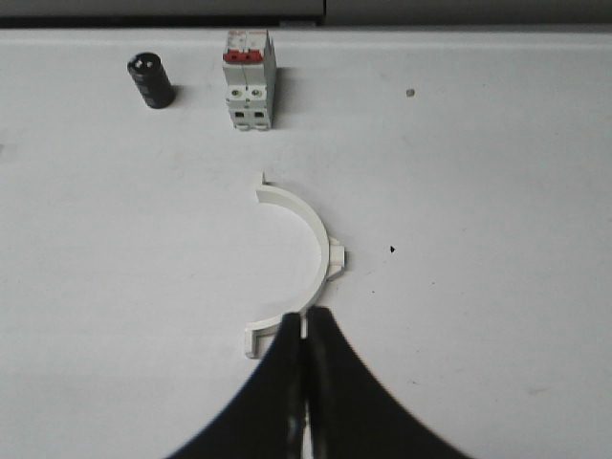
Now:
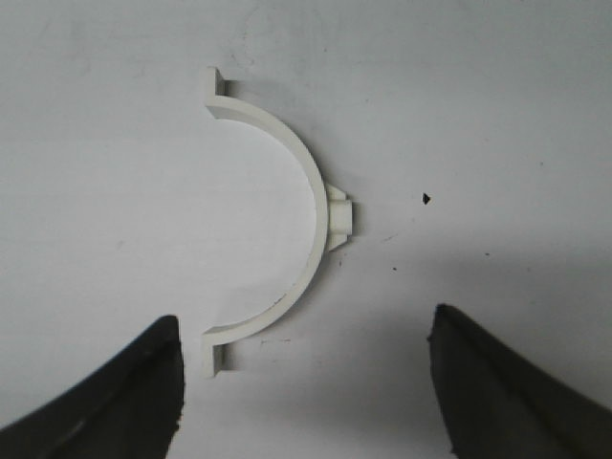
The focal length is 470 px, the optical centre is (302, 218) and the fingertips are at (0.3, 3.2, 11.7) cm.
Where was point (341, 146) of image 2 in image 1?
[338, 218]
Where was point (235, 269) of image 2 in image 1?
[265, 291]
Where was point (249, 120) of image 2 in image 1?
[281, 201]
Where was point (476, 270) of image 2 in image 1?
[426, 293]
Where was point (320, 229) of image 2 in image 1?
[323, 265]
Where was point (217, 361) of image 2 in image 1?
[253, 343]
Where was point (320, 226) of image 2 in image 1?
[324, 263]
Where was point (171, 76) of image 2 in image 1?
[233, 178]
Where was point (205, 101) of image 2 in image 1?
[256, 188]
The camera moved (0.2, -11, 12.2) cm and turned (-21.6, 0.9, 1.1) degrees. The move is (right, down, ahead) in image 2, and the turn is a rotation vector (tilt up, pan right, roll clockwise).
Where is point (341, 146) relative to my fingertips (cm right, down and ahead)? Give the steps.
Same point in image 1: (338, 218)
Lens distortion: small
Without the rotation = (338, 218) rotated by (21.6, -0.9, -1.1) degrees = (331, 31)
Shift in y = 31 - 146 = -115 px
Pixels from centre = 31 - 218 = -187 px
Depth = (focal length * move down - pixels from centre * move ahead) / shift = (470 * (-11) - (-187) * 12.2) / (-115) = (-5170 - (-2281.4)) / (-115) = -2888.6 / (-115) = 25.1 cm
Right of the camera = (x - centre x) * depth / focal length = (341 - 302) * 25.1 / 470 = 2.1 cm
Down from the camera = (y - centre y) * depth / focal length = (146 - 218) * 25.1 / 470 = -3.8 cm
Offset = (right, down, depth) - fingertips = (2.1, -3.8, 25.1) - (0.3, 3.2, 11.7) = (1.8, -7.0, 13.4) cm
Between the fingers? no
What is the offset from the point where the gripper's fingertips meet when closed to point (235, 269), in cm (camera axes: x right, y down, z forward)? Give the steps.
Same point in image 1: (265, 291)
Lens distortion: small
Without the rotation = (265, 291) rotated by (21.6, -0.9, -1.1) degrees = (257, 112)
Shift in y = 112 - 269 = -157 px
Pixels from centre = 112 - 218 = -106 px
Depth = (focal length * move down - pixels from centre * move ahead) / shift = (470 * (-11) - (-106) * 12.2) / (-157) = (-5170 - (-1293.2)) / (-157) = -3876.8 / (-157) = 24.7 cm
Right of the camera = (x - centre x) * depth / focal length = (235 - 302) * 24.7 / 470 = -3.5 cm
Down from the camera = (y - centre y) * depth / focal length = (269 - 218) * 24.7 / 470 = 2.7 cm
Offset = (right, down, depth) - fingertips = (-3.5, 2.7, 24.7) - (0.3, 3.2, 11.7) = (-3.8, -0.5, 13.0) cm
Between the fingers? no
